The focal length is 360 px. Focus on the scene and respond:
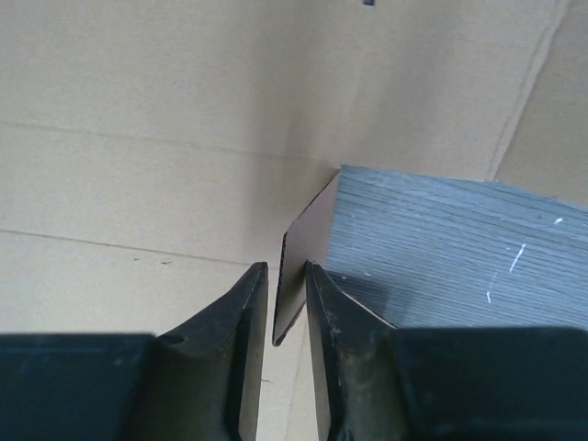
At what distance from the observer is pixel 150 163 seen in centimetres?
16.6

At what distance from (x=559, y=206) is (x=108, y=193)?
211 millimetres

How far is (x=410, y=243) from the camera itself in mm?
177

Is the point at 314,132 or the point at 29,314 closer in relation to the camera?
the point at 314,132

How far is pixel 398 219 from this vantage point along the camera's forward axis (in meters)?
0.171

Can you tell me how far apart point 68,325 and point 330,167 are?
0.639 ft

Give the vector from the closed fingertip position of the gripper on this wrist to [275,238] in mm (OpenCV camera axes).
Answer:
(-5, -11, 32)

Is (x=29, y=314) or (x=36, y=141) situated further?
(x=29, y=314)

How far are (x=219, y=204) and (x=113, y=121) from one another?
0.058m

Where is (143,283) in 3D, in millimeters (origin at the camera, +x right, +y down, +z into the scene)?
(-82, 33, 204)

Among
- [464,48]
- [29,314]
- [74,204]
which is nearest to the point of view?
[464,48]

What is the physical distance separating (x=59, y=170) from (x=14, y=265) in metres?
0.077

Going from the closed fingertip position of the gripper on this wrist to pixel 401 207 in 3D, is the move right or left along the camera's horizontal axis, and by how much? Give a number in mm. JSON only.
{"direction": "right", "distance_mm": 55}

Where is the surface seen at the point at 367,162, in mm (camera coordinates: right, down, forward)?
(34, -27, 157)

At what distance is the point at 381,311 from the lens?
20.1 cm

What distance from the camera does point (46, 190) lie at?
178mm

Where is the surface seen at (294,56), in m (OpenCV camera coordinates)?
(0.002, -0.065, 0.138)

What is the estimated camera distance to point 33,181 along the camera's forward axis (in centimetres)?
17.6

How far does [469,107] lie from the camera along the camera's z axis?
0.468ft

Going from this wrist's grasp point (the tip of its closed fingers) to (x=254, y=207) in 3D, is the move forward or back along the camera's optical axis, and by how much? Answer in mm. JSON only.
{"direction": "forward", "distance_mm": 24}

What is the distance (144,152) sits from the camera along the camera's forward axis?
0.164 meters

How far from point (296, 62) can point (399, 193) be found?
7.2 centimetres

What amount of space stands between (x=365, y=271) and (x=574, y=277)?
4.12 inches

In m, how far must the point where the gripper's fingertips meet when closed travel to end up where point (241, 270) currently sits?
0.051

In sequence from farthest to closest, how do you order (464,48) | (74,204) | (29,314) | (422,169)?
1. (29,314)
2. (74,204)
3. (422,169)
4. (464,48)

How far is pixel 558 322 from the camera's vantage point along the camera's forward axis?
19.6 centimetres

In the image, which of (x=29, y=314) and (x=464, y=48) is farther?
(x=29, y=314)
